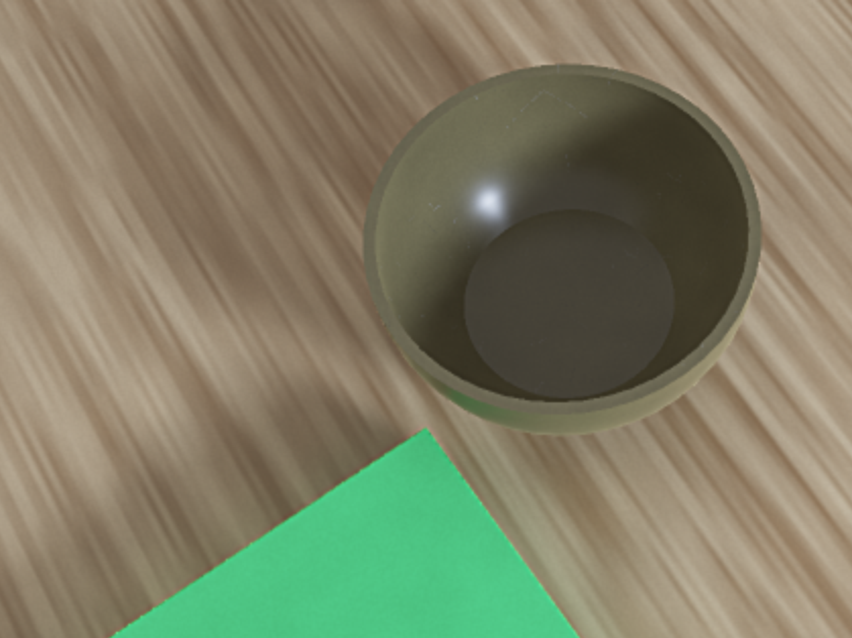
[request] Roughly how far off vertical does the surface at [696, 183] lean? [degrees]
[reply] 22°
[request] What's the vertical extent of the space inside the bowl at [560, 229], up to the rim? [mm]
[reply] 37 mm
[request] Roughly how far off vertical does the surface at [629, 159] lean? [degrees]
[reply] 31°
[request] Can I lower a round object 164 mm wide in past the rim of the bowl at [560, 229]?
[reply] no
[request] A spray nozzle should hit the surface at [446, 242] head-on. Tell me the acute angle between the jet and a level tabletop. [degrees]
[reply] 40°
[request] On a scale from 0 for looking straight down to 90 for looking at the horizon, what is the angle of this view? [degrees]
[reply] 27°
